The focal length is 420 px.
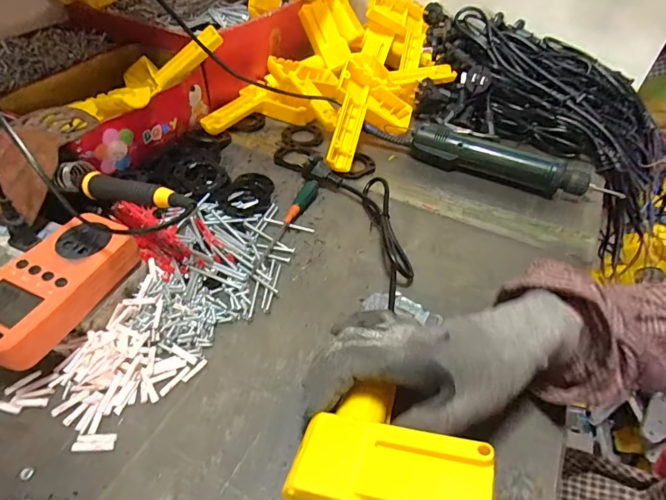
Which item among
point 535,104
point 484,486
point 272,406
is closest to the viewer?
point 484,486

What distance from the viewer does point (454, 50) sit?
0.61 metres

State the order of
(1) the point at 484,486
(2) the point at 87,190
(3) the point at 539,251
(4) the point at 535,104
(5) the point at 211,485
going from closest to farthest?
(1) the point at 484,486 < (5) the point at 211,485 < (2) the point at 87,190 < (3) the point at 539,251 < (4) the point at 535,104

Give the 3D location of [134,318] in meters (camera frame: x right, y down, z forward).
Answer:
(-0.171, 0.059, 0.357)

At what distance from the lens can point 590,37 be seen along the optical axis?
1.909 ft

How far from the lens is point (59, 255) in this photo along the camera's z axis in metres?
0.33

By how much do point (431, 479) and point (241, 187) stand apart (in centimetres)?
36.0

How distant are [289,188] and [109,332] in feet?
0.82

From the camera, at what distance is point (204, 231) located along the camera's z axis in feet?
1.43

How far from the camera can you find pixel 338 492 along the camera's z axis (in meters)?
0.22

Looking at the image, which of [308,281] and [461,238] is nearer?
[308,281]

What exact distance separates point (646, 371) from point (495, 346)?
13.8 cm

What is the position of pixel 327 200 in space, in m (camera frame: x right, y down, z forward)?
(-0.006, -0.058, 0.485)

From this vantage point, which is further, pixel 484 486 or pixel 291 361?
pixel 291 361

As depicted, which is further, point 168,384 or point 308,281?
point 308,281

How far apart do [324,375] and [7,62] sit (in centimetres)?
58.6

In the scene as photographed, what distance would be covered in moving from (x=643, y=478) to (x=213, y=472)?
0.42 meters

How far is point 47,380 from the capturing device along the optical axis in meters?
0.32

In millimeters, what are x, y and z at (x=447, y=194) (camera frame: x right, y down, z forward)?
(138, -67, 501)

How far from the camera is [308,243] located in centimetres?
44.1

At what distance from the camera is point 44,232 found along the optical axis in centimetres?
39.6

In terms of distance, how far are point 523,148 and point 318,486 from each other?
0.53 m

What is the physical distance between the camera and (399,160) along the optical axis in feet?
1.81
